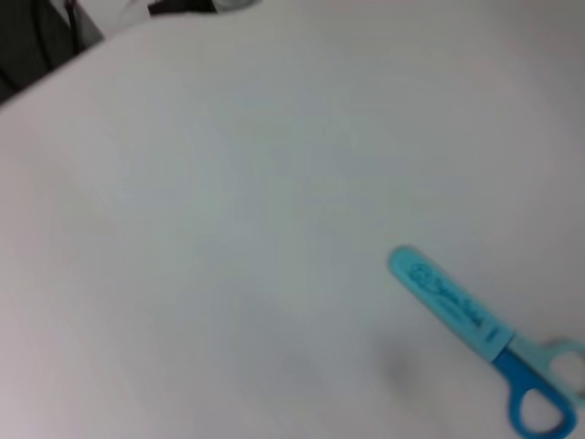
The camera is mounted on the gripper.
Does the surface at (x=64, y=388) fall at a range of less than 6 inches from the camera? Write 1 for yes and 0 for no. 0
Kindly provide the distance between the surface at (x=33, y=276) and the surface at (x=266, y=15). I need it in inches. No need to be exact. 6
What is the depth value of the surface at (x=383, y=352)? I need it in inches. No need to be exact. 10
